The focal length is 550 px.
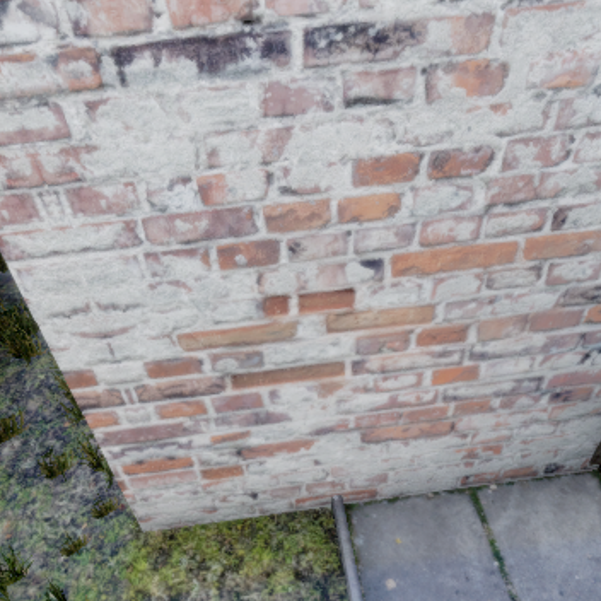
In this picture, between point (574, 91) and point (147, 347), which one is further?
point (147, 347)

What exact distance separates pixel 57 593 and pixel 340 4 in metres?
3.76

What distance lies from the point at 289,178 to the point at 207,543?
290 centimetres

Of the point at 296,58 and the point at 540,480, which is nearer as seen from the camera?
the point at 296,58

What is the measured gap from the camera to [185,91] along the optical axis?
6.56 feet

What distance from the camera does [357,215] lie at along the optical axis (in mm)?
2454

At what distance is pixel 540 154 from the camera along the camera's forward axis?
93.2 inches

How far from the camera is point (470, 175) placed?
239 cm

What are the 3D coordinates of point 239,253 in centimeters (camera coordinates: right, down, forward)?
(-28, -22, 251)

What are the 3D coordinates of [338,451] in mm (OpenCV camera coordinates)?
(254, 1012, 3671)

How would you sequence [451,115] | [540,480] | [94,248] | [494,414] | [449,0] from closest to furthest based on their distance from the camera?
[449,0] < [451,115] < [94,248] < [494,414] < [540,480]

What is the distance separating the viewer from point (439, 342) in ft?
10.1

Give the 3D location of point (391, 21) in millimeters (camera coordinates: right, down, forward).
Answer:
(321, -987, 1935)

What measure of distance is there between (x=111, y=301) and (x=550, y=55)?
7.00 feet

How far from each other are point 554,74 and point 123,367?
241 centimetres

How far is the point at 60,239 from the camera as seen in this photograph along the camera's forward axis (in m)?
2.34

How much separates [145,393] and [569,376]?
2.57m

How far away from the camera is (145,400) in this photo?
3.09 metres

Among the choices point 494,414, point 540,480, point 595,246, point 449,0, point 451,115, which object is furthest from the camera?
point 540,480

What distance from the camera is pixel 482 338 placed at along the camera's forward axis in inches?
122

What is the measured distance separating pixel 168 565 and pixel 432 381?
90.3 inches

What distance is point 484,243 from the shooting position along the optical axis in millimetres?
2650

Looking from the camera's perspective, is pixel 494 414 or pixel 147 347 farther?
pixel 494 414
